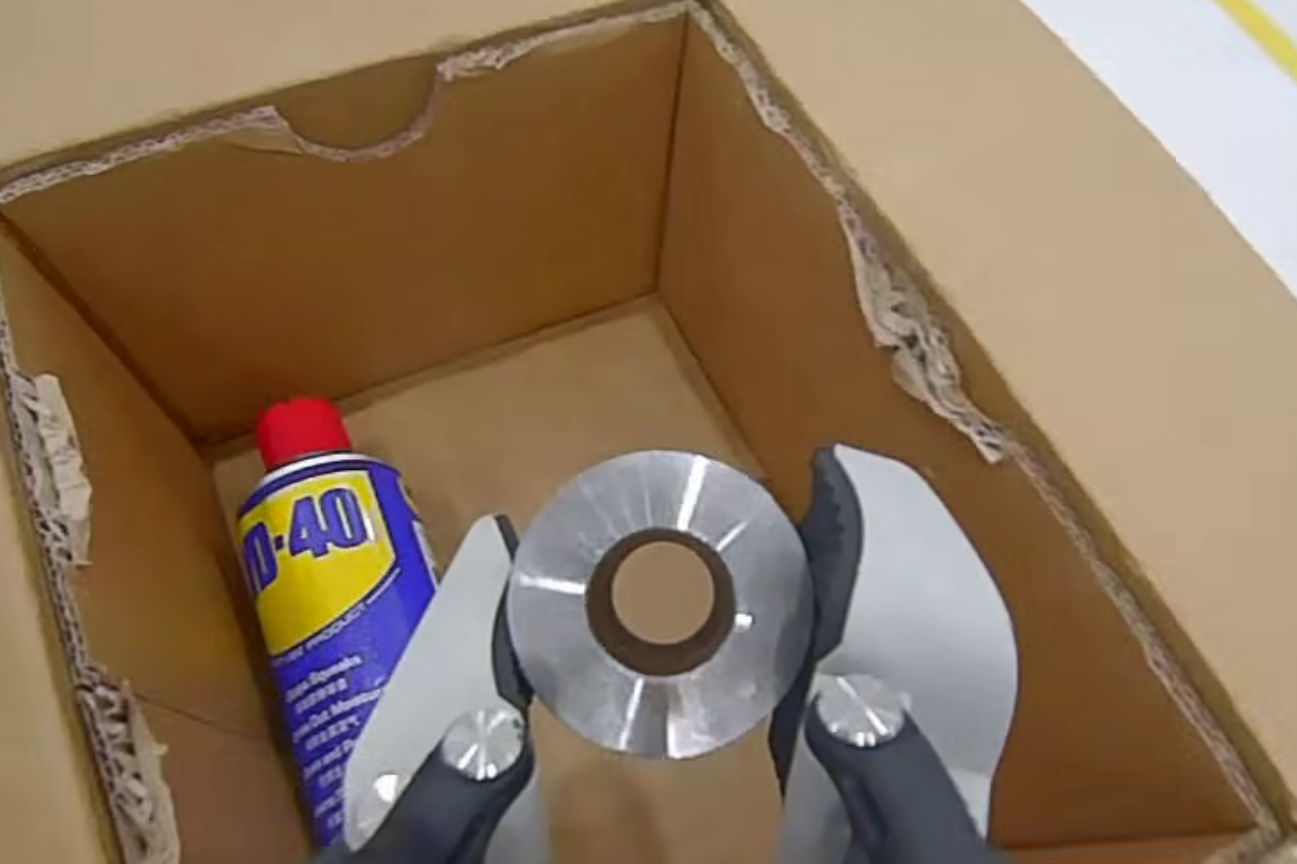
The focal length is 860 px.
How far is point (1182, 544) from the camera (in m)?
0.213
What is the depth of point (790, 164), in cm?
26.6
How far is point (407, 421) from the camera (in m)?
0.375
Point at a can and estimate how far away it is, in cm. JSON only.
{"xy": [328, 531], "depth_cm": 28.8}
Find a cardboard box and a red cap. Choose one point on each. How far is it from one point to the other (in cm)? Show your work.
Cardboard box: at (383, 113), depth ≈ 26.6 cm
Red cap: at (303, 426), depth ≈ 31.9 cm
Offset in the image plane ≈ 10.4 cm
Depth offset = 31.9 − 26.6 = 5.3 cm
Distance = √(offset in the image plane² + depth offset²) = √(10.4² + 5.3²) = 11.7 cm
